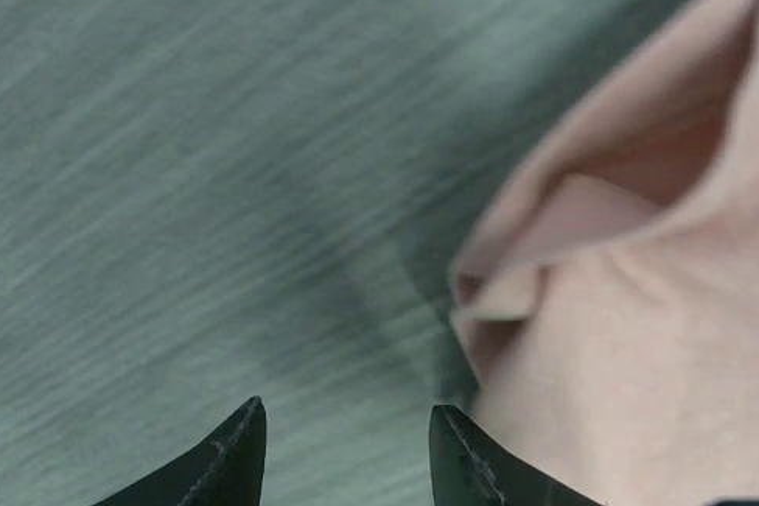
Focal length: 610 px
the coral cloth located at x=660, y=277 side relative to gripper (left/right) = Right.
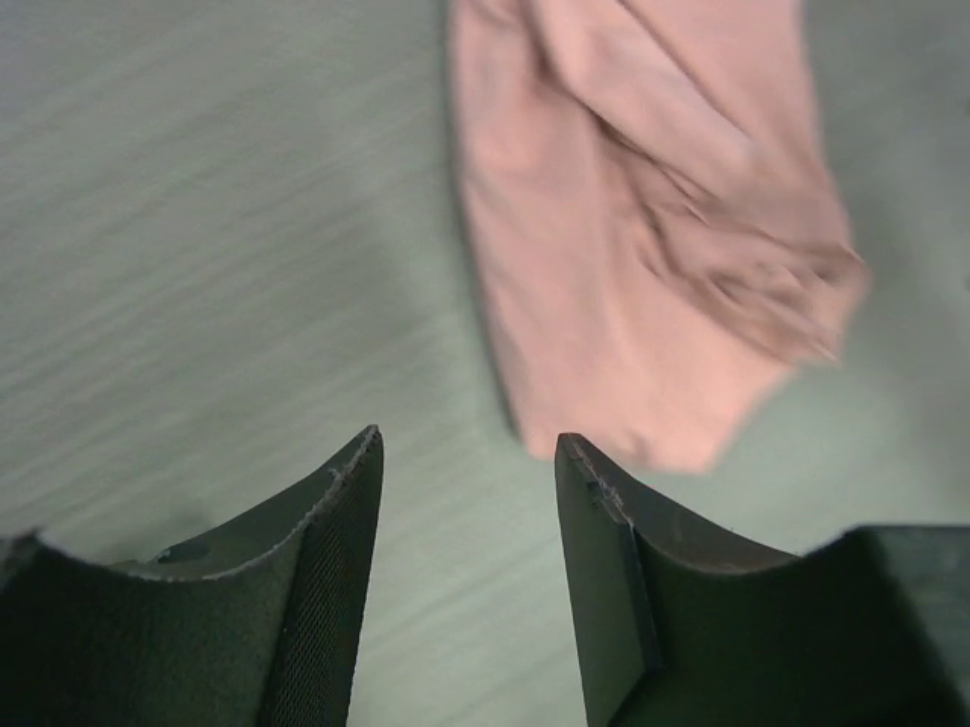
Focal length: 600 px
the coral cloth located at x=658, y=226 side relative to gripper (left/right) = Right.
